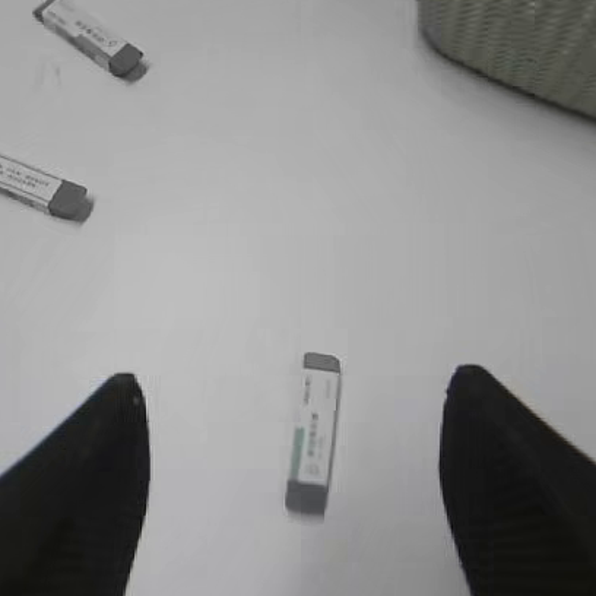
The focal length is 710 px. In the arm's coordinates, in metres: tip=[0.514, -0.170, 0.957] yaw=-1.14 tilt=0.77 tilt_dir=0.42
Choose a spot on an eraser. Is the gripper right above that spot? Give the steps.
Eraser: pixel (62, 199)
Going straight down, the gripper lands at: (285, 488)
Error right in the picture ≈ -0.097 m
Error up in the picture ≈ 0.123 m
Picture right, in the arm's axes = (cos(yaw), sin(yaw)) = (cos(-1.14), sin(-1.14)) = (0.418, -0.909)
Picture up, in the arm's axes = (-sin(yaw), cos(yaw)) = (0.909, 0.418)
Move = error right × picture right + error up × picture up = -0.097 × (0.418, -0.909) + 0.123 × (0.909, 0.418) = (0.071, 0.140) m
Target = tip + move = (0.514, -0.170) + (0.071, 0.140) = (0.585, -0.030) m
Distance to move = √(0.071² + 0.140²) = 0.157 m
Lined up (within 0.02 m)? 0.157 ≥ 0.02, so no
